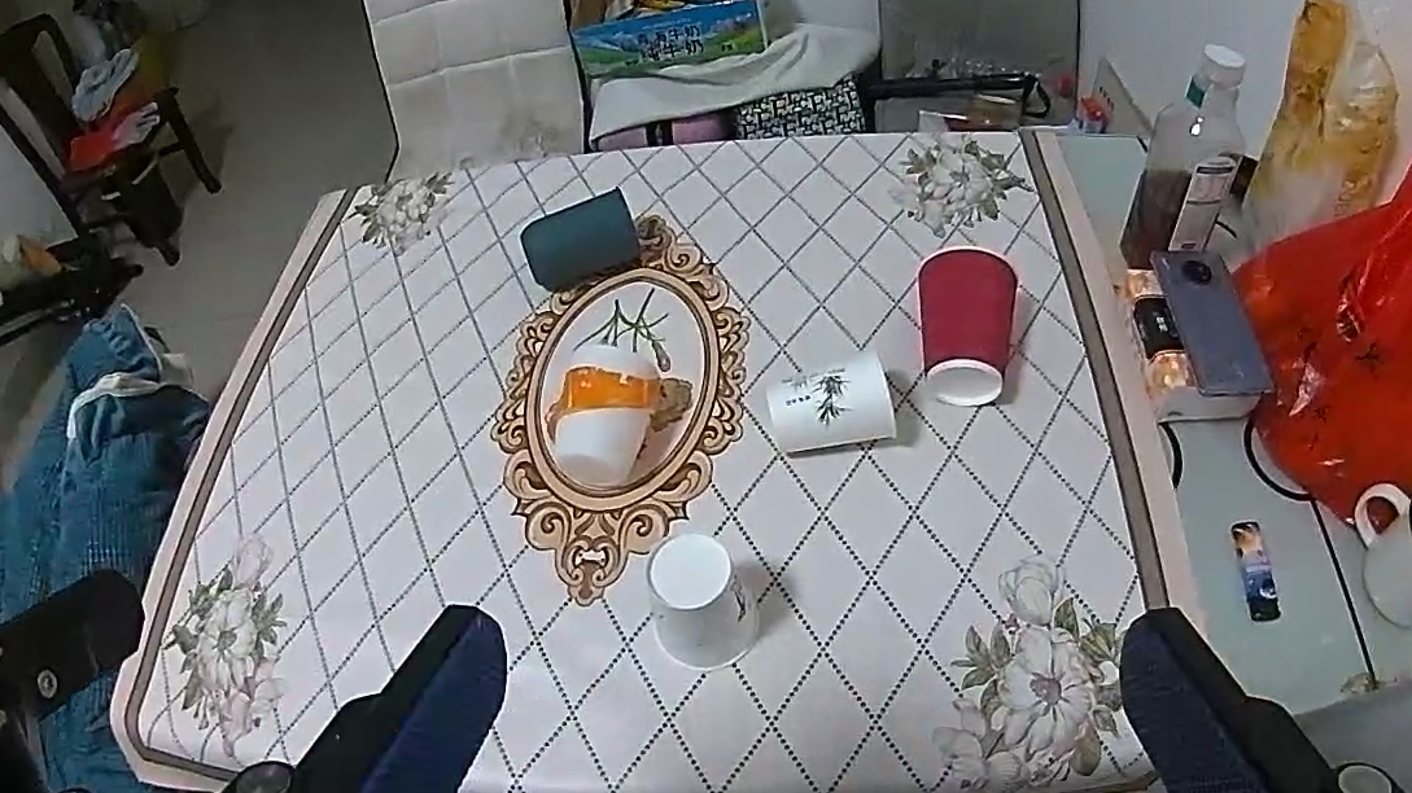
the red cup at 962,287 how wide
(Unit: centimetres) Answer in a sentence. The red cup at 962,287 measures 7.6 centimetres across.
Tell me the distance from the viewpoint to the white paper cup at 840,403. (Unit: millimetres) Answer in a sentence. Seen from the camera, the white paper cup at 840,403 lies at a depth of 599 millimetres.
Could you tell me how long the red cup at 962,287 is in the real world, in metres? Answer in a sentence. Judging from the image, the red cup at 962,287 is about 0.134 metres long.
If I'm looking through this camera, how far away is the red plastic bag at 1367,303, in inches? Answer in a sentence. In this image, the depth of the red plastic bag at 1367,303 is roughly 20.3 inches.
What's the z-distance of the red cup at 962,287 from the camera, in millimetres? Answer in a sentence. Measured from the camera, the red cup at 962,287 is 650 millimetres away.
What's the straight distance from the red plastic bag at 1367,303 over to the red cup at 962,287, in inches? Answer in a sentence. A straight line from the red plastic bag at 1367,303 to the red cup at 962,287 would be 13.3 inches long.
